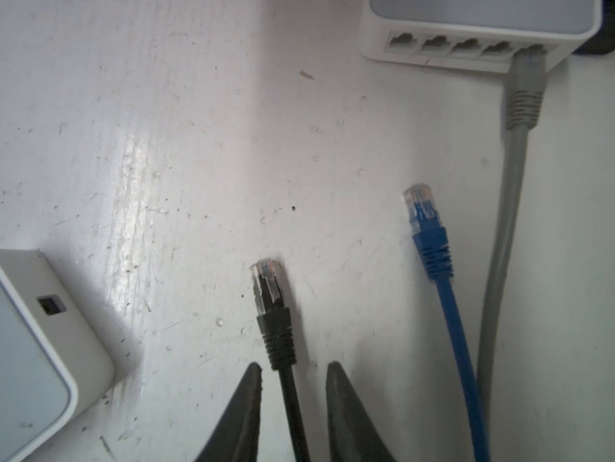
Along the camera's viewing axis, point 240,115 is 5 in out.
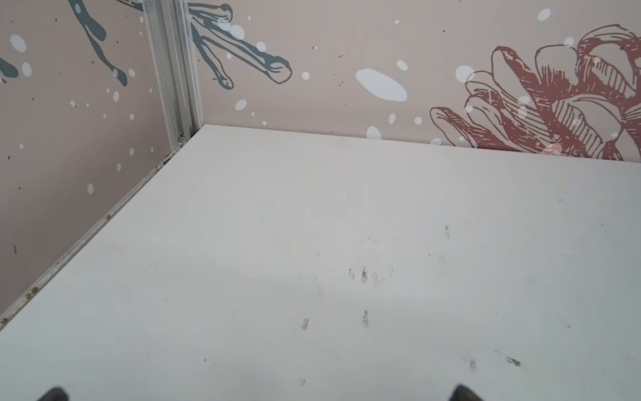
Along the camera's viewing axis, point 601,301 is 11 in out.
